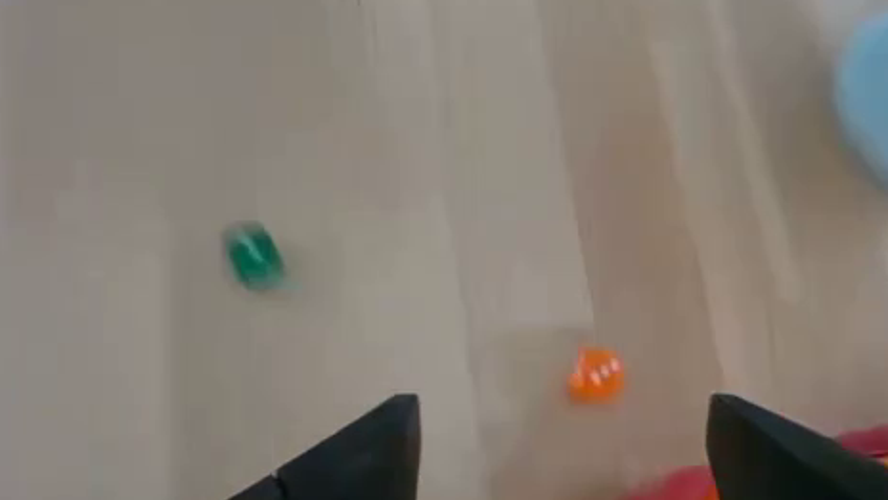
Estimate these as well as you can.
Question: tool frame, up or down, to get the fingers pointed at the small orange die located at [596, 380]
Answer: down

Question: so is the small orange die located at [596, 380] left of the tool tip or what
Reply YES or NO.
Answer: NO

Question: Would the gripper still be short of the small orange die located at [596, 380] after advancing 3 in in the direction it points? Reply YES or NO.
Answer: YES

